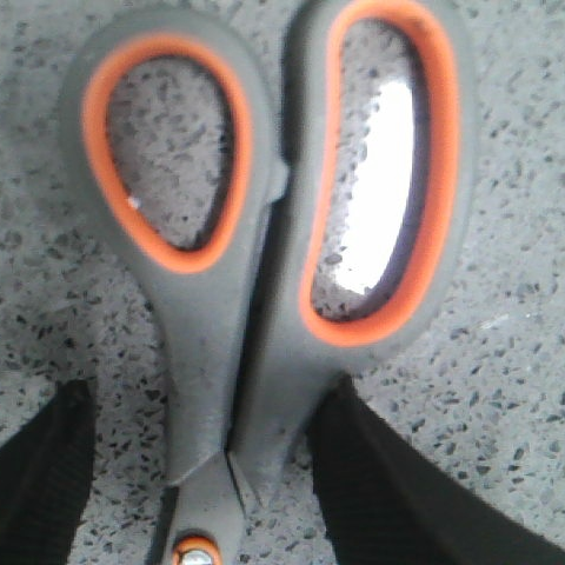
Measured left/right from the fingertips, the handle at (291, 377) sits 1.7 centimeters right.
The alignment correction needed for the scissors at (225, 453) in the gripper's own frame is 0.4 centimeters right and 1.1 centimeters down.
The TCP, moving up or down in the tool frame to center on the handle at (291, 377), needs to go 0.7 centimeters up.
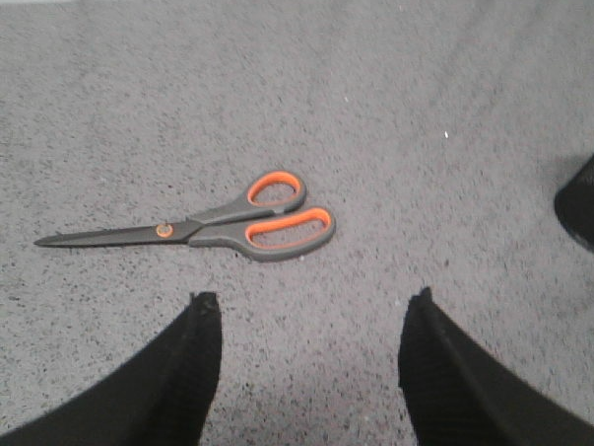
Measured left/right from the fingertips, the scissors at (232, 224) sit 5.6 centimeters left.
